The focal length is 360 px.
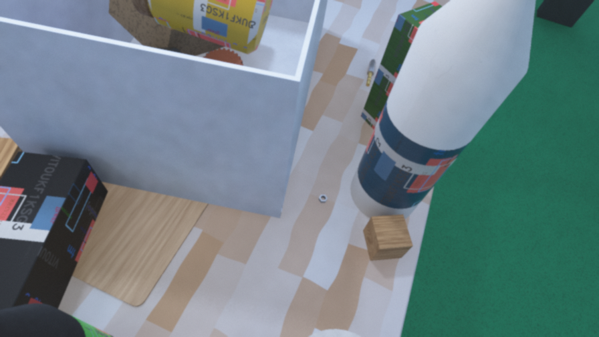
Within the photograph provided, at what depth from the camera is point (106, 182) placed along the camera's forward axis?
1.422ft

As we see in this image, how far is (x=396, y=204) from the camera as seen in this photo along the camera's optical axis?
0.407m

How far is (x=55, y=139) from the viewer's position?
1.215 feet

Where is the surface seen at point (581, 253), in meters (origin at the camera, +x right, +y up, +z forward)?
(1.143, -0.345, 1.441)

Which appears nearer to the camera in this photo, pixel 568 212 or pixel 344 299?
pixel 344 299

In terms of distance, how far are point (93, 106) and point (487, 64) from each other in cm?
32.0

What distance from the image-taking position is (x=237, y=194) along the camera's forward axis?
0.401m

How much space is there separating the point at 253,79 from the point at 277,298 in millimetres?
240

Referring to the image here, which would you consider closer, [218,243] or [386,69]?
[218,243]

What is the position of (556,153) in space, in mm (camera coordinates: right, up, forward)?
(1253, 73, 1735)

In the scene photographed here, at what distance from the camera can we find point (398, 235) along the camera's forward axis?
0.397 m

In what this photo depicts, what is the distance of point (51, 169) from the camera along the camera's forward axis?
0.359 meters

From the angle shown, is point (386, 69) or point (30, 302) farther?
point (386, 69)

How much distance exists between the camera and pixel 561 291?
1343 mm

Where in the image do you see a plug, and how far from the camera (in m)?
(370, 71), 0.589 m

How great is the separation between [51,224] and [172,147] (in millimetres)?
128

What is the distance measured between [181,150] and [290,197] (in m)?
0.157

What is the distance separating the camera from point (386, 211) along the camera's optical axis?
423 millimetres

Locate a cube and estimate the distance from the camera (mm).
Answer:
(387, 237), 394 mm
